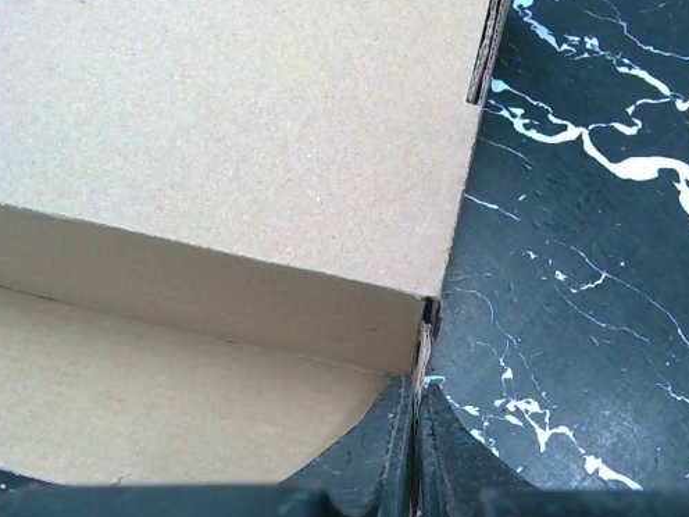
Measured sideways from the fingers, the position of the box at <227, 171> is 4.6 centimetres to the left.
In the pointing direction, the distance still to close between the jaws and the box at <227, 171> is 3.2 centimetres.
